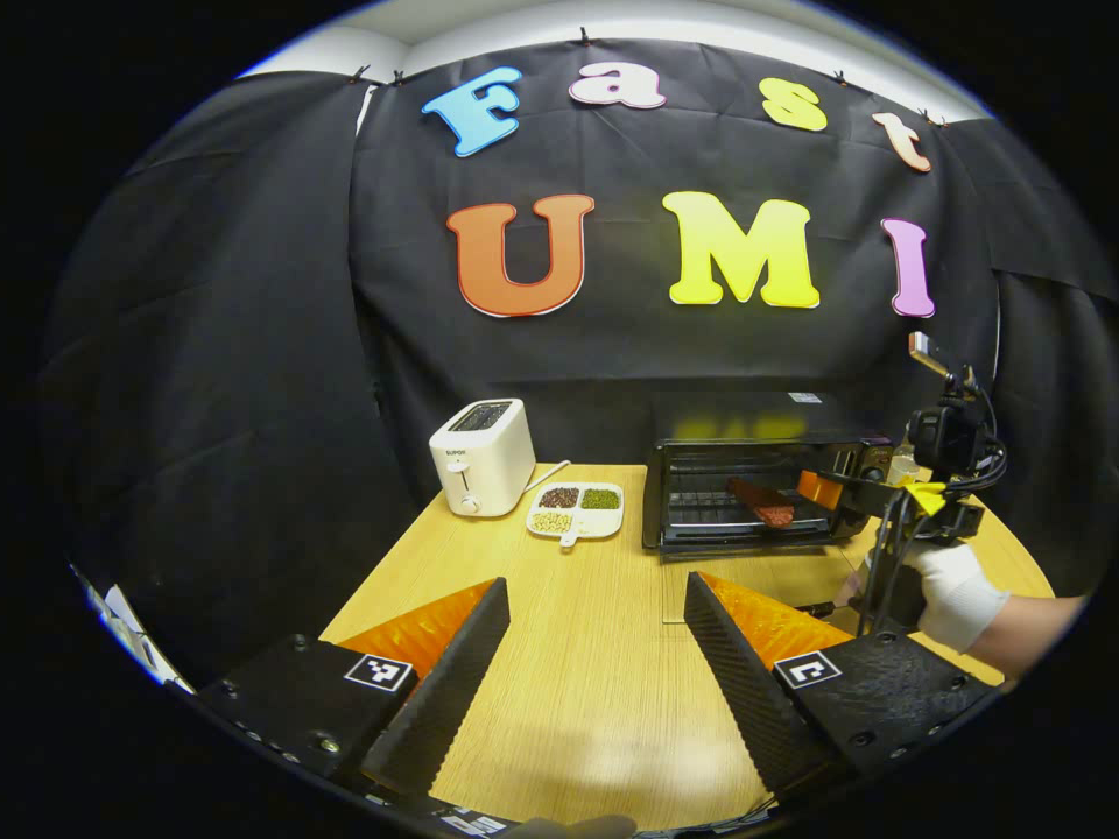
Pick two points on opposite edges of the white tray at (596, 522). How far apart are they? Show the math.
Actual size ≈ 14.8 cm
Edges: (527, 514), (621, 514)
Apparent size = 621 − 527 = 94 px
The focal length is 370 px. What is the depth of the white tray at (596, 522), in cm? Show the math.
Distance = focal length × actual size / apparent size = 370 × 14.8 / 94 = 58.3 cm
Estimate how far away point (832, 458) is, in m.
0.41
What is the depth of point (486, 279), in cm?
67.4
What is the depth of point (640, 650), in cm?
33.5
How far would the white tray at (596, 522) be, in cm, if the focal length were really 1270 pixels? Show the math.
Distance = focal length × actual size / apparent size = 1270 × 14.8 / 94 = 200.0 cm
